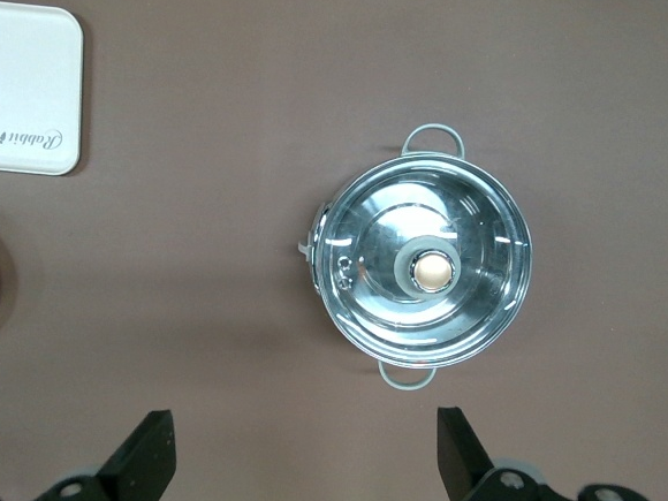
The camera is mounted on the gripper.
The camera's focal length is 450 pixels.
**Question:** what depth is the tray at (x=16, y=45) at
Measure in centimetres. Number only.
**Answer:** 60.1

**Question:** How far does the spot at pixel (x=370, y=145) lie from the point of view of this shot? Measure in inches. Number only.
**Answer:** 24.2

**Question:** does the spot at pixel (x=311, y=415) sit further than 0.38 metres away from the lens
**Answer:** Yep.

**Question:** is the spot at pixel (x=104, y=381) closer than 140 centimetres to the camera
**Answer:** Yep.

